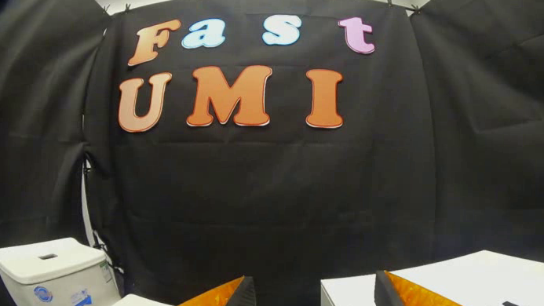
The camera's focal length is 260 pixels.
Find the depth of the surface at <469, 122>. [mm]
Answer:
Looks like 920 millimetres.
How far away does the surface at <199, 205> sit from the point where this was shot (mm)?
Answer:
Approximately 1130 millimetres.
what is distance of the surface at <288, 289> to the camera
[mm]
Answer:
Estimated at 1058 millimetres.
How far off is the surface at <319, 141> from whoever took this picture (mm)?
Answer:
Maybe 1119 millimetres.
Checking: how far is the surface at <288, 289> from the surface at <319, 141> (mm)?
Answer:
My estimate is 815 millimetres.
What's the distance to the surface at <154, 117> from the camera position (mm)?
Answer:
The surface at <154, 117> sits about 1192 millimetres away.
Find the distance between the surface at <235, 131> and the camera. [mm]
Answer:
1146 millimetres, roughly.
